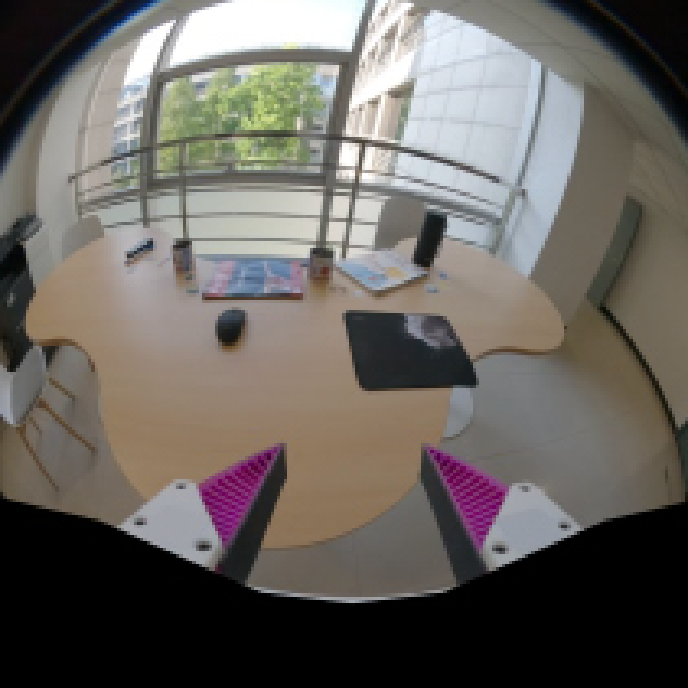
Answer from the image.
**Question:** Let me know the depth of the colourful book near (255, 278). [m] Answer in JSON.
**Answer:** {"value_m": 0.777}

**Question:** Is it the case that the black mouse mat near (409, 347) lies farther from the camera than the pale wooden worktop near (216, 389)? Answer in JSON.
**Answer:** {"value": true}

**Question:** the depth at the spot at (399, 438), in m? Answer in JSON.
**Answer:** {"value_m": 0.480}

**Question:** If I drew a straight line from the colourful book near (255, 278) to the pale wooden worktop near (216, 389), how long would it be, in m? Answer in JSON.
**Answer:** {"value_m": 0.391}

**Question:** Say the depth of the spot at (200, 135). [m] Answer in JSON.
**Answer:** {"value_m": 1.396}

**Question:** The spot at (259, 572) — depth, in m? Answer in JSON.
**Answer:** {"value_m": 0.759}

**Question:** What's the depth to the spot at (304, 236), in m? Answer in JSON.
**Answer:** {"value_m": 2.101}

